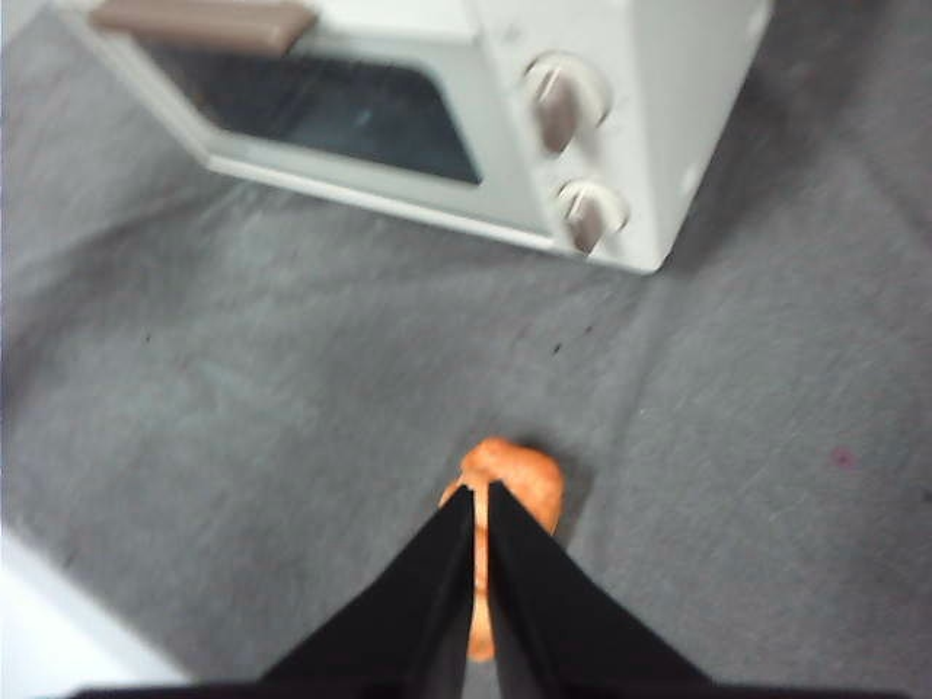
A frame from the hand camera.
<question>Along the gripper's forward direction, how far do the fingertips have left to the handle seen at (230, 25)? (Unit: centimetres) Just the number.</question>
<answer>21.9</answer>
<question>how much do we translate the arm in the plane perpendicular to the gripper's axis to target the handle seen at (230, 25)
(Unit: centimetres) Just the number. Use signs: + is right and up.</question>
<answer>-10.9, 9.9</answer>
